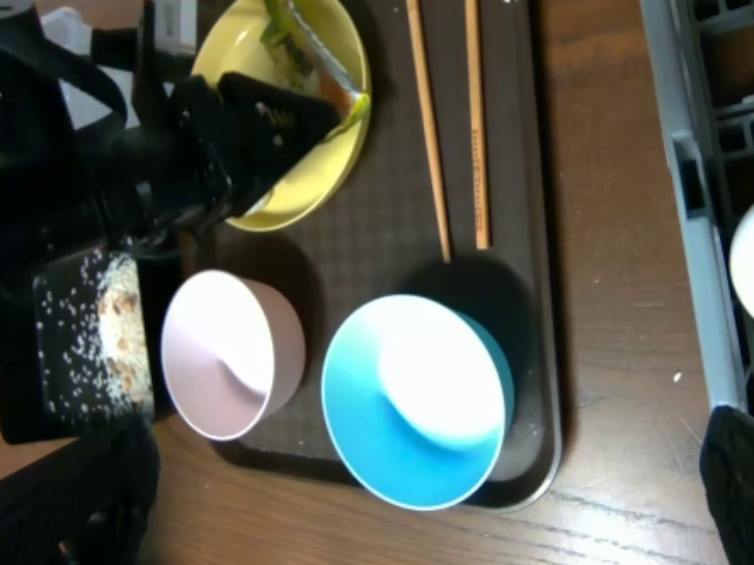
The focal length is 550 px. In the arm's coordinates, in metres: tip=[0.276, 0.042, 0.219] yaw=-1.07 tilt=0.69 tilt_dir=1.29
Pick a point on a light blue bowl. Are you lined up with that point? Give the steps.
Light blue bowl: pixel (417, 387)
Spot straight below the gripper: (639, 338)
Offset right in the image ~ -0.133 m
Offset up in the image ~ -0.038 m
Image right, in the arm's axes = (cos(yaw), sin(yaw)) = (cos(-1.07), sin(-1.07)) = (0.480, -0.877)
Image up, in the arm's axes = (-sin(yaw), cos(yaw)) = (0.877, 0.480)
Move = offset right * image right + offset up * image up = -0.133 * (0.480, -0.877) + (-0.038) * (0.877, 0.480) = (-0.097, 0.098) m
Goal = tip + move = (0.276, 0.042) + (-0.097, 0.098) = (0.179, 0.140) m
Length of the move = sqrt((-0.097)**2 + 0.098**2) = 0.138 m
Lined up (within 0.02 m)? 0.138 >= 0.02, so no
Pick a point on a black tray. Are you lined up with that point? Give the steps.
Black tray: pixel (358, 256)
Spot straight below the gripper: (639, 338)
Offset right in the image ~ -0.181 m
Offset up in the image ~ 0.046 m
Image right, in the arm's axes = (cos(yaw), sin(yaw)) = (cos(-1.07), sin(-1.07)) = (0.480, -0.877)
Image up, in the arm's axes = (-sin(yaw), cos(yaw)) = (0.877, 0.480)
Move = offset right * image right + offset up * image up = -0.181 * (0.480, -0.877) + 0.046 * (0.877, 0.480) = (-0.047, 0.181) m
Goal = tip + move = (0.276, 0.042) + (-0.047, 0.181) = (0.229, 0.223) m
Length of the move = sqrt((-0.047)**2 + 0.181**2) = 0.187 m
Lined up (within 0.02 m)? 0.187 >= 0.02, so no
